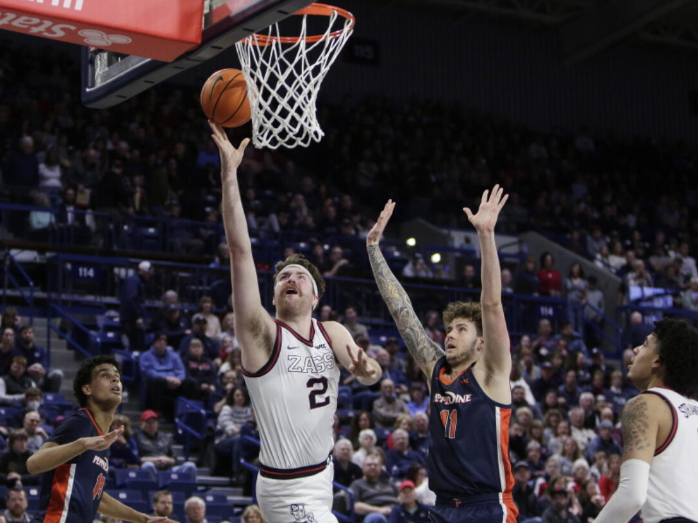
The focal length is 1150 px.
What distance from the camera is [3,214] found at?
17004mm

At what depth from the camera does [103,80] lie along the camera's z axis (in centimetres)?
644

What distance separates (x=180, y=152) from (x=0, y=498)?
10.5 meters

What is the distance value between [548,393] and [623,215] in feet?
35.7

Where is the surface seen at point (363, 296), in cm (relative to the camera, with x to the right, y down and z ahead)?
(23, 56, 1806)

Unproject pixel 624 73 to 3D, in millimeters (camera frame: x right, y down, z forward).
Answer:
(7274, -4973, 30273)

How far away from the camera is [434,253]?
21.2 m

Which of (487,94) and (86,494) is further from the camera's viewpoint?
(487,94)

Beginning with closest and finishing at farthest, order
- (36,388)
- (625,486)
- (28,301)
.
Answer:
(625,486) < (36,388) < (28,301)

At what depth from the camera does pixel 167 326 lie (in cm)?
1519

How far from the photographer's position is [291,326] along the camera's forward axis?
614cm

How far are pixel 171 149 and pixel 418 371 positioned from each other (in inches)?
277

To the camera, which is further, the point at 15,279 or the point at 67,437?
the point at 15,279

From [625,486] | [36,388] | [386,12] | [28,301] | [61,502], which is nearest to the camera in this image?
[625,486]

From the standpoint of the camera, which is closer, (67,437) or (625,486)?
(625,486)

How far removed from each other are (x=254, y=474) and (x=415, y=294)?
259 inches

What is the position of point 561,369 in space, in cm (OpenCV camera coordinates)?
(321, 164, 1735)

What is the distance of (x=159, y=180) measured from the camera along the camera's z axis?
18999mm

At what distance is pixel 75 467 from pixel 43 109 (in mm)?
14322

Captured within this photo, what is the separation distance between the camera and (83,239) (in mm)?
16792

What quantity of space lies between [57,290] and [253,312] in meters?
10.7

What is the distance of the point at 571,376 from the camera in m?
16.8

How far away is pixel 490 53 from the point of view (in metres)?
28.6
